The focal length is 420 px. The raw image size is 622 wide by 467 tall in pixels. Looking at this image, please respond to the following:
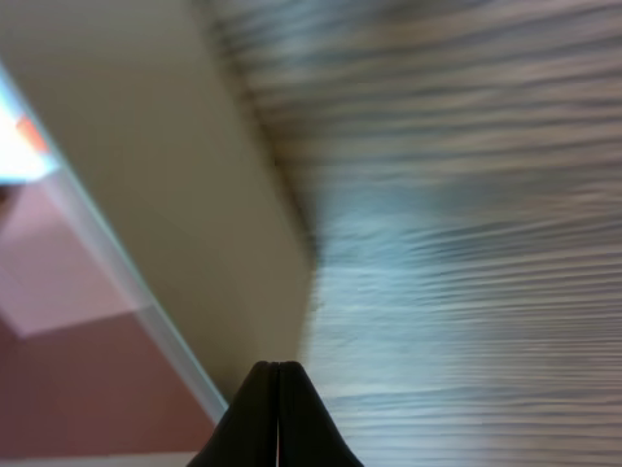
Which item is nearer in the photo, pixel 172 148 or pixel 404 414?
pixel 172 148

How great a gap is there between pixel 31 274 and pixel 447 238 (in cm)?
20.4

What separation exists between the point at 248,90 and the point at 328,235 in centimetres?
6.4

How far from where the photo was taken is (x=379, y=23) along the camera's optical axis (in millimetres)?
129

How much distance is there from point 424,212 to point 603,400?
12.7 cm

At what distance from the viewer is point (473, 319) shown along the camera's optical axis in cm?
18.4

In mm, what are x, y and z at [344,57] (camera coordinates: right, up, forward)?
(10, 56, 135)

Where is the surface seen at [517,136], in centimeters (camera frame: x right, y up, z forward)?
(6.7, 3.1, 14.2)

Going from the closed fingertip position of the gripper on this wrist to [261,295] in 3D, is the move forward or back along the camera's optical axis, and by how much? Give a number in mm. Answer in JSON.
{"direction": "forward", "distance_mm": 33}

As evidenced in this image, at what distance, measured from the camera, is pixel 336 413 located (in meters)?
0.230

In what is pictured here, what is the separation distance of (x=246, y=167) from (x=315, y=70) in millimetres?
39

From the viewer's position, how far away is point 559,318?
0.179m

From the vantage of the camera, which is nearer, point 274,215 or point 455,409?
point 274,215

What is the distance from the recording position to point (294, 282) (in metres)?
0.153

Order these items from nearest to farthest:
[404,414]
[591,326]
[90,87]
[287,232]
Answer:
[90,87] < [287,232] < [591,326] < [404,414]

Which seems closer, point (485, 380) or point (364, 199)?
point (364, 199)

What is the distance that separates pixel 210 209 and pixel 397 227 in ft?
0.264

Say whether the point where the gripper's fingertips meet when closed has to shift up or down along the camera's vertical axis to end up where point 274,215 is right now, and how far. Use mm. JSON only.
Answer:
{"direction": "up", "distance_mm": 41}

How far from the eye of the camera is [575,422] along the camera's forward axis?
20.9 cm

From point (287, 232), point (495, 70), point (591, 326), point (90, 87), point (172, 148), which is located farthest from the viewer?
point (591, 326)

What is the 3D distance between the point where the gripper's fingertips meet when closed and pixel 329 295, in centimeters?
9.5

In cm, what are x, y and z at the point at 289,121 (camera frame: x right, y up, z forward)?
(-0.8, 3.9, 14.8)

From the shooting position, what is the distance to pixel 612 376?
0.192m

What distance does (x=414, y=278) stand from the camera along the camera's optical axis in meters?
0.177

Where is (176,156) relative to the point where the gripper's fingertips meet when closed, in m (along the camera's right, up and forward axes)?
(-0.025, 0.054, 0.009)

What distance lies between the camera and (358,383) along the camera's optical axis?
0.215m

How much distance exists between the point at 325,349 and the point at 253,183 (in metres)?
0.101
